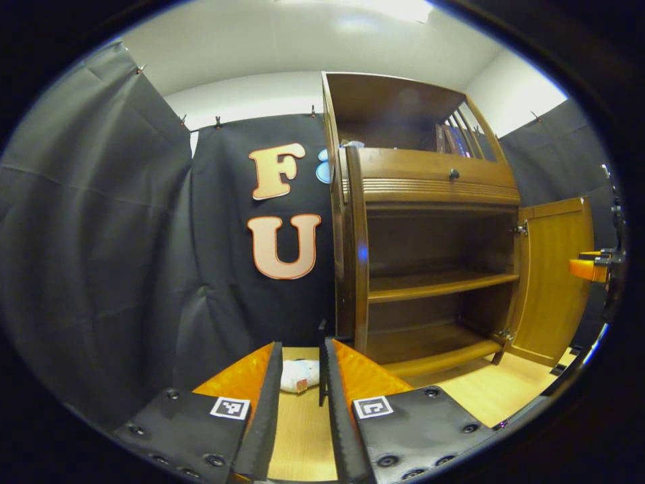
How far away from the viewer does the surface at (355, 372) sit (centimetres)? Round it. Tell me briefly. Estimated at 9 centimetres.
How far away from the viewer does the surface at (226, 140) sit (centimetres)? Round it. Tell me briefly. Estimated at 99 centimetres.
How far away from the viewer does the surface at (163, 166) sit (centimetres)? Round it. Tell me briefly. Estimated at 66 centimetres.
